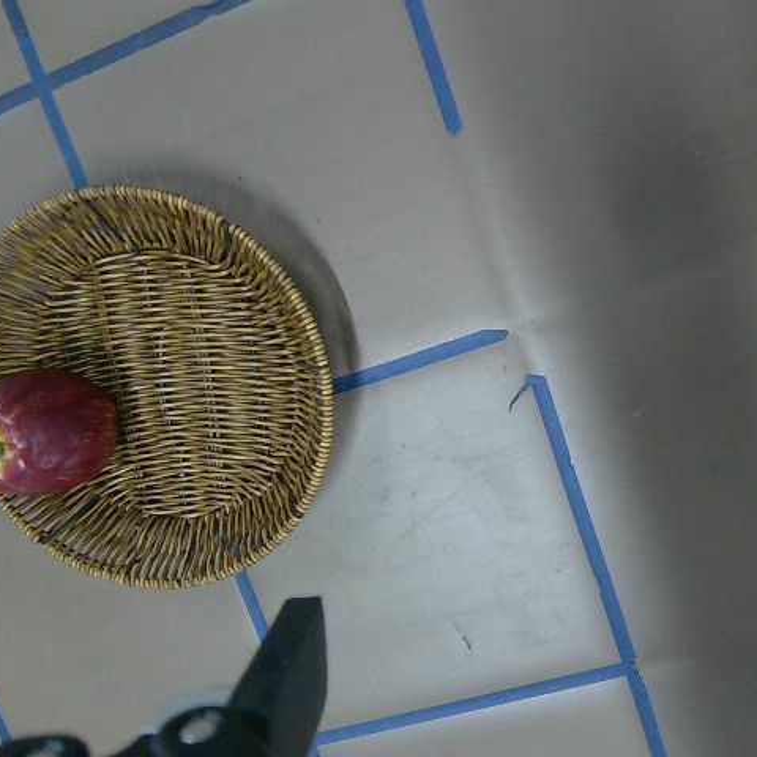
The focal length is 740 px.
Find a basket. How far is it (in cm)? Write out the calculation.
Position in the image: (186, 363)
Endpoints: (149, 190), (149, 587)
Span in pixels = 587 − 190 = 397 px
True span ≈ 25.1 cm
Distance from the camera = focal length × true span / span in pixels = 740 × 25.1 / 397 = 46.8 cm
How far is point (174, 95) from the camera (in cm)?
44.5
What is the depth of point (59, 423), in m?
0.432
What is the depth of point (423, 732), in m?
0.519
